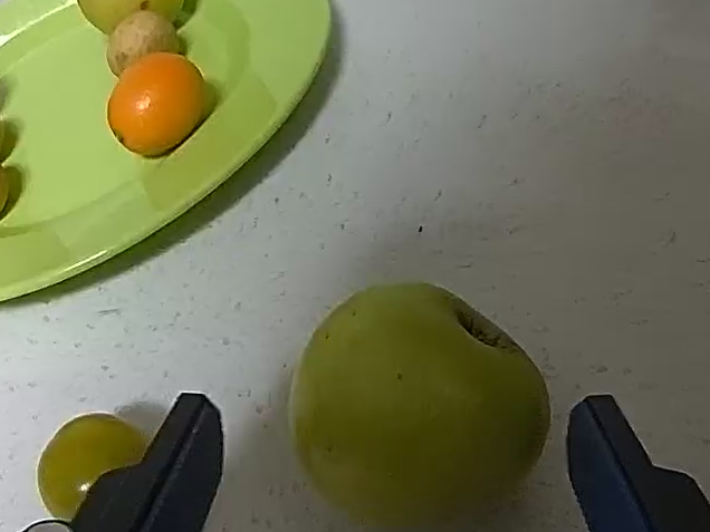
**Question:** Which sits in front relative to the camera, the green apple at (416,407) or the lime-green plate?
**Answer:** the green apple

**Question:** Could you tell me the width of the green apple at (416,407)?
**Answer:** 4.5 centimeters

**Question:** Based on this photo, what's the distance between the green apple at (416,407) and the lime-green plate at (88,201)?
**Answer:** 15.3 centimeters

